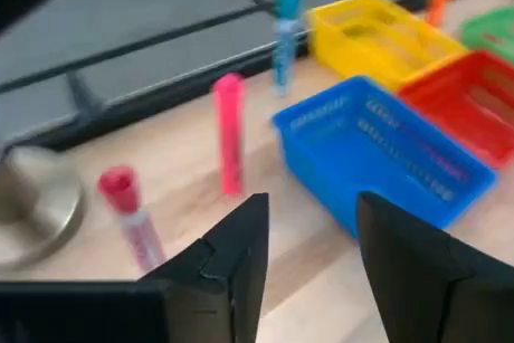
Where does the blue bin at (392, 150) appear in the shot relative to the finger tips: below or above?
In the shot, the blue bin at (392, 150) is above the finger tips.
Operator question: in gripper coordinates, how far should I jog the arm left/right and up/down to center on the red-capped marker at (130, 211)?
Shift 9.1 centimetres left and 4.1 centimetres down.
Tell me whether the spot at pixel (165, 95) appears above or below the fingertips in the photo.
In the photo, the spot at pixel (165, 95) is above the fingertips.
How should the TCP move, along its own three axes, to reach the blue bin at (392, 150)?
Go 9.4 centimetres right, 6.5 centimetres down and 22.9 centimetres forward.
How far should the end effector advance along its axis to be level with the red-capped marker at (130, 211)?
7.1 centimetres or so.
